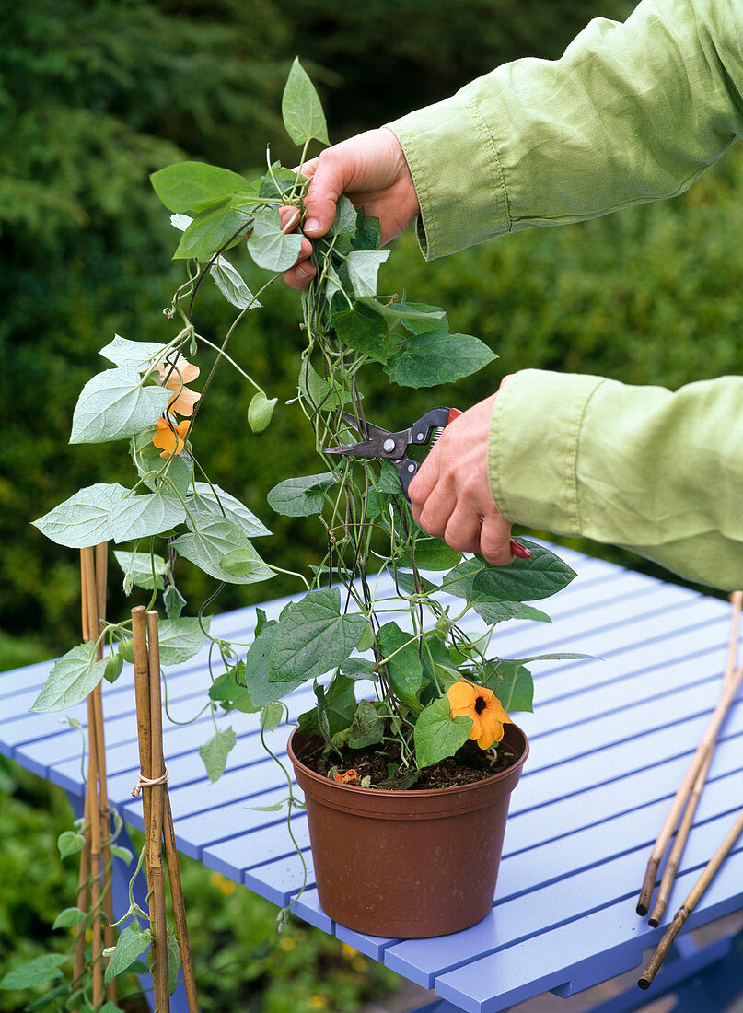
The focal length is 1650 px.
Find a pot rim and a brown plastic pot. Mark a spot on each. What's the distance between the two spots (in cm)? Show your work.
Pot rim: pixel (408, 790), depth: about 128.1 cm
Brown plastic pot: pixel (406, 848), depth: about 129.4 cm
Offset across the image: about 4.8 cm
Depth offset = 129.4 - 128.1 = 1.3 cm
Total distance = sqrt(offset across the image^2 + depth offset^2) = sqrt(4.8^2 + 1.3^2) = 5.0 cm
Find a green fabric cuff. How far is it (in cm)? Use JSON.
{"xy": [453, 176], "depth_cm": 141.1}
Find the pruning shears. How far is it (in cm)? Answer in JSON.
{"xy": [402, 445], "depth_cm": 130.6}
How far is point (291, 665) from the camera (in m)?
1.265
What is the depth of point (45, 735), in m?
1.681
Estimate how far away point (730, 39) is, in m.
1.459
